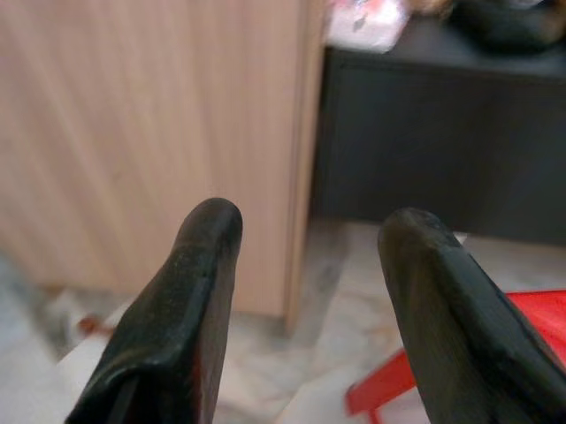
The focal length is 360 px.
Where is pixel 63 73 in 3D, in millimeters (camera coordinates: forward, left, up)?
(407, 255, 153)

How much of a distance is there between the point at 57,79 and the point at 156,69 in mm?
128

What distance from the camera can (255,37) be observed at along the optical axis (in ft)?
1.143

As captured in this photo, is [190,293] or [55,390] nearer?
[190,293]

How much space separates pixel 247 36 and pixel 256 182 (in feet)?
0.619

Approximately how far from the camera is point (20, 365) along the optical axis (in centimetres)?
75.2

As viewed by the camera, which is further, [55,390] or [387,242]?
[55,390]

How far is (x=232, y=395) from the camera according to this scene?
728 mm

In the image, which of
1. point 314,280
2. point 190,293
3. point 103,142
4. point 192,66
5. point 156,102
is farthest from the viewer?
point 314,280

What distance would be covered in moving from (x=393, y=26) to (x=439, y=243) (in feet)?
1.670

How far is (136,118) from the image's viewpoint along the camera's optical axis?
43.8cm

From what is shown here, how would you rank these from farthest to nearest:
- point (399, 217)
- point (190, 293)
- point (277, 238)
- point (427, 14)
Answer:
point (427, 14) → point (277, 238) → point (399, 217) → point (190, 293)

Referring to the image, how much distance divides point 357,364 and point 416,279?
0.790m

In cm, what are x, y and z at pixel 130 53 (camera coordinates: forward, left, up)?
(37.8, 16.5, 16.3)

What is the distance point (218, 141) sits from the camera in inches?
17.47

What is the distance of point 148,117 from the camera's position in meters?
0.434

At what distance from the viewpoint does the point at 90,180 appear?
528 millimetres

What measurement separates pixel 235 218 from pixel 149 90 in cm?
36.3

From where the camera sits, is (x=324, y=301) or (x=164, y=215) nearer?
(x=164, y=215)

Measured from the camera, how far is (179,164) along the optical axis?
481 mm

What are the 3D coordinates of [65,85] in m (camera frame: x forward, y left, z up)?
(0.418, 0.259, 0.144)

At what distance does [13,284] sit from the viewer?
2.886 ft

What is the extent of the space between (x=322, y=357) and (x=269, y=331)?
0.132 m
